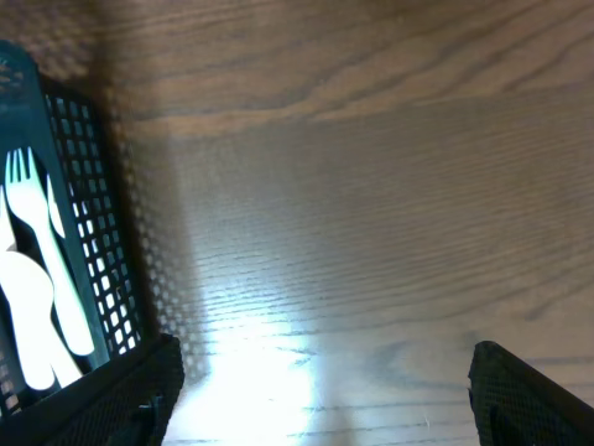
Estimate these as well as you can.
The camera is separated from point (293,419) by 13.1 in.
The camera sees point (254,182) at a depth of 11.9 in.
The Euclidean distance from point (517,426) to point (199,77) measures 11.1 in.
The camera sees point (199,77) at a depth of 11.4 in.
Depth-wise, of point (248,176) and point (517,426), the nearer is point (517,426).
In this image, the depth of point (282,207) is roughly 12.0 in.
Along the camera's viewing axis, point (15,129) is 11.7 in out.
